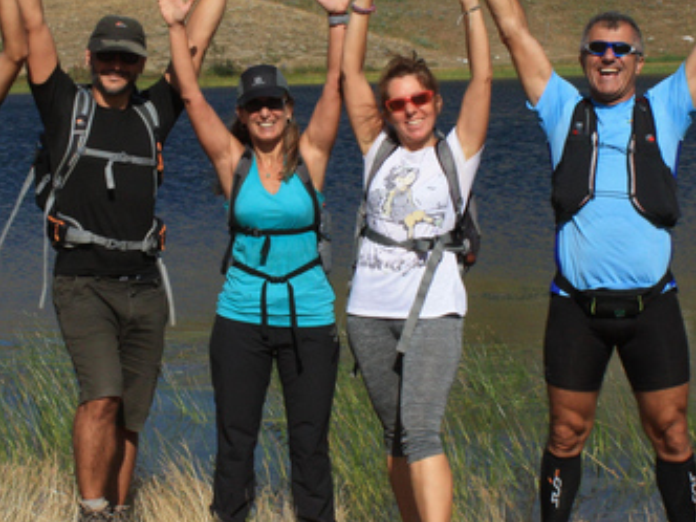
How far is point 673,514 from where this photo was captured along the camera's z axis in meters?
5.20

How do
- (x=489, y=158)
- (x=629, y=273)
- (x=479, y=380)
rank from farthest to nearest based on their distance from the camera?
(x=489, y=158) > (x=479, y=380) > (x=629, y=273)

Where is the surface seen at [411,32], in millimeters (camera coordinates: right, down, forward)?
(2146, -7687, 47455)

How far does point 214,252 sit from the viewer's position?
15.3 meters

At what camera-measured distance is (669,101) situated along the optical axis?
194 inches

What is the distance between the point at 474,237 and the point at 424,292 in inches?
11.2

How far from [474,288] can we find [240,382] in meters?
8.52

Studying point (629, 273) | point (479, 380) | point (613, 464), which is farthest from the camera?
point (479, 380)

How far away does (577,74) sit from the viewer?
1708 inches

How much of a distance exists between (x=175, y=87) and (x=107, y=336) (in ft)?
3.21

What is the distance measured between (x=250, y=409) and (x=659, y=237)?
1638 millimetres

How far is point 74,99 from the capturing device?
5.21m

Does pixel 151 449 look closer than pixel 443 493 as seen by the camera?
No

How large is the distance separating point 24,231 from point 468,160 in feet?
40.7

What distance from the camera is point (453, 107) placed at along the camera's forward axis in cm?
3079

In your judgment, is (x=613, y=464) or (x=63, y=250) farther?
(x=613, y=464)

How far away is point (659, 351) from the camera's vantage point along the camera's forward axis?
4.90 m

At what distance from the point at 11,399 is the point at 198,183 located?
12224mm

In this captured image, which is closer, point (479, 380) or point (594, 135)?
point (594, 135)

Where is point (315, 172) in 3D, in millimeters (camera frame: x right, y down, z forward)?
(-121, -328, 5244)

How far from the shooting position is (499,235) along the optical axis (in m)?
16.4

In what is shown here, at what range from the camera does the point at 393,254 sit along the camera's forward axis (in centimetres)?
498

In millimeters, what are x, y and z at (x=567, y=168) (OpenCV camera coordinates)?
(760, -321, 4923)
